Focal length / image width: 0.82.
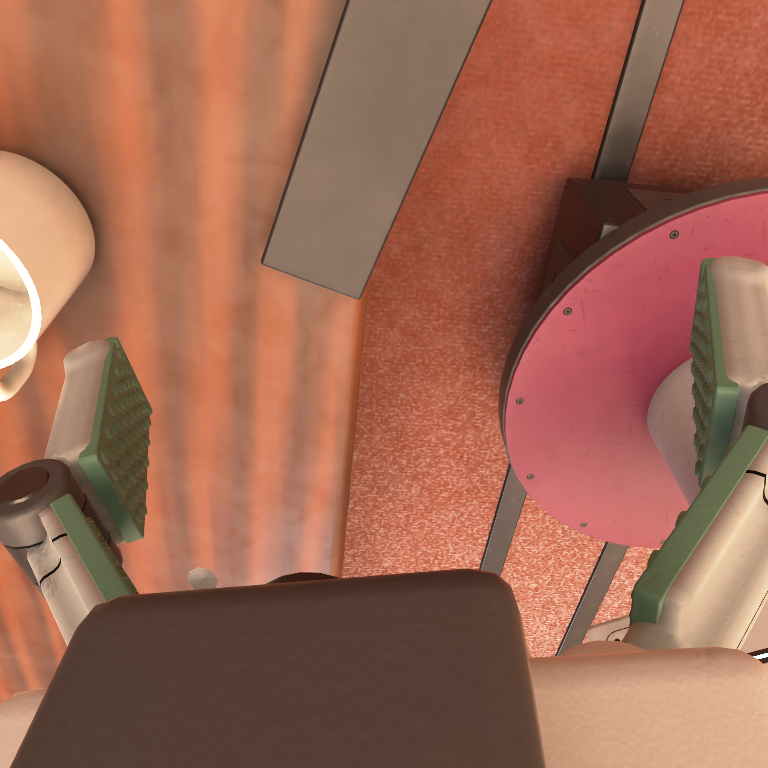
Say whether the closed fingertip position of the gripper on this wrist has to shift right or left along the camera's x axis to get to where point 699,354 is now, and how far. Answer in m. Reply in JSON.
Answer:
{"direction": "right", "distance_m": 0.060}

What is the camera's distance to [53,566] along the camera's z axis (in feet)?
0.35

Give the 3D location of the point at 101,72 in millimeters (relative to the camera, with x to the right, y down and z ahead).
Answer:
(-139, -153, 311)

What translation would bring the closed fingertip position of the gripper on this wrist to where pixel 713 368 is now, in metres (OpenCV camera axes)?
(0.054, 0.008, -0.047)

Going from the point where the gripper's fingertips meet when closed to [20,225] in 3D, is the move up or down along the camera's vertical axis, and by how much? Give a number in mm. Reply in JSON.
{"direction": "up", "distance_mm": 62}

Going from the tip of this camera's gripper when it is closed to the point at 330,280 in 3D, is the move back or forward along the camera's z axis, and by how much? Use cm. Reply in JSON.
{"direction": "forward", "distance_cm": 19.9}

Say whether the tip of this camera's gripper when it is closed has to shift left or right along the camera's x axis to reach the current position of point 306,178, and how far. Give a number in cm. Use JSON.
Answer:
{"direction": "left", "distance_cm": 4.4}

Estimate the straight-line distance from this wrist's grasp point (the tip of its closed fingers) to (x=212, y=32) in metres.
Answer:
0.23

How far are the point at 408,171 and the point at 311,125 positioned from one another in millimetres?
53

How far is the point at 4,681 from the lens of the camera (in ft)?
2.05

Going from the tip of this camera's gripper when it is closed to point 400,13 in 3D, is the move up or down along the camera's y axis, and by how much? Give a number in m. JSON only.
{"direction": "up", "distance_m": 0.154}

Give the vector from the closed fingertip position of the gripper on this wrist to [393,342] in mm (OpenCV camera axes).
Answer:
(9, -48, 744)

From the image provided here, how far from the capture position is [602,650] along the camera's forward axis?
0.07m

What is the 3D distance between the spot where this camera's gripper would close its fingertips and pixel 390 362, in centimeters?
76.4

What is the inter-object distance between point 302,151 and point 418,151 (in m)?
0.06

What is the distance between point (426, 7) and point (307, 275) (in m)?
0.14

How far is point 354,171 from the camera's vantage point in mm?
322

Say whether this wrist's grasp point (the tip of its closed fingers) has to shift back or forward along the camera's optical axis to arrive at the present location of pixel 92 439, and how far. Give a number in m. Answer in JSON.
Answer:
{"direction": "back", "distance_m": 0.034}

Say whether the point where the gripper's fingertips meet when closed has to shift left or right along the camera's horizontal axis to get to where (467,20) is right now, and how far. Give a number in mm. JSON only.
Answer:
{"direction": "right", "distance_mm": 33}

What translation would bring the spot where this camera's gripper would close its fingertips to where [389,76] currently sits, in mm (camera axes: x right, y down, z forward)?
(-2, -133, 139)
